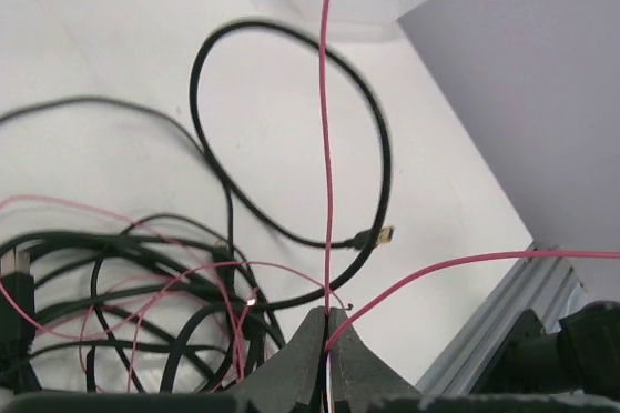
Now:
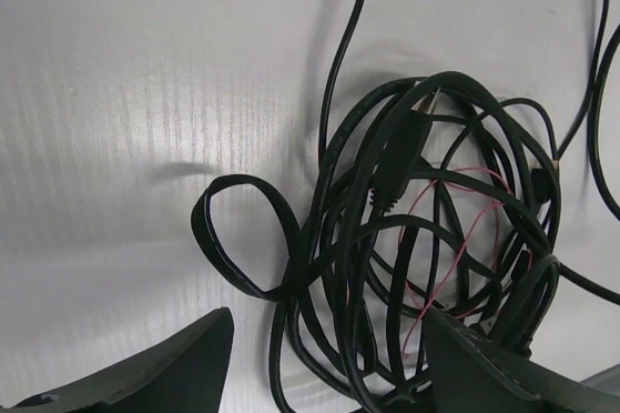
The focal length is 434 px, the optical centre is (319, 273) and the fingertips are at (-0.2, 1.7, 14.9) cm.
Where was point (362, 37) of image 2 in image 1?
out of view
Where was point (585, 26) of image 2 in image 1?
[188, 150]
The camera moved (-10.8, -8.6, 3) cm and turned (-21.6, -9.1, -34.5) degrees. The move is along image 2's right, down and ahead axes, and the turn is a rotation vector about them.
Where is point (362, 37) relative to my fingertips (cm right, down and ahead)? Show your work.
Match in image 1: out of view, so can't triangulate
Depth ≈ 18.3 cm
Right of the camera ≈ 1.9 cm
Down from the camera ≈ -10.1 cm
From the fingertips = (right, down, depth) − fingertips = (1.9, -10.1, 18.3) − (-0.2, 1.7, 14.9) = (2.1, -11.8, 3.4) cm
Between the fingers? no
